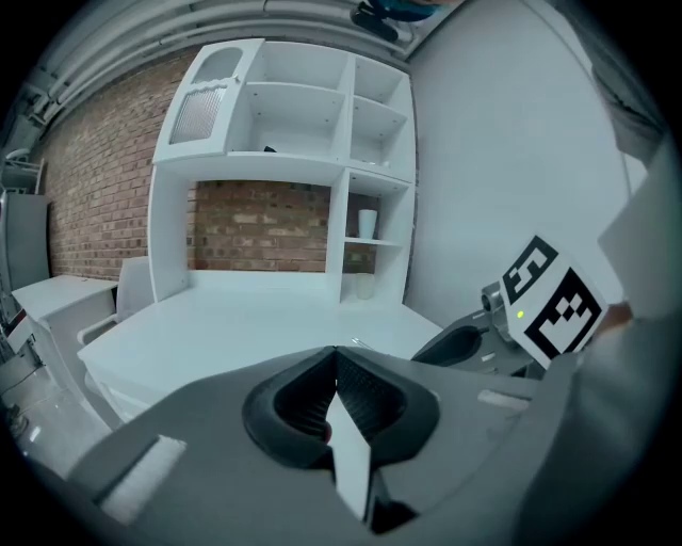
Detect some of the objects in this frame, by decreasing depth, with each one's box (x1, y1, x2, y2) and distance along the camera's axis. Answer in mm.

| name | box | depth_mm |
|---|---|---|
| white cup | [359, 209, 377, 239] | 646 |
| white cup | [355, 273, 375, 300] | 643 |

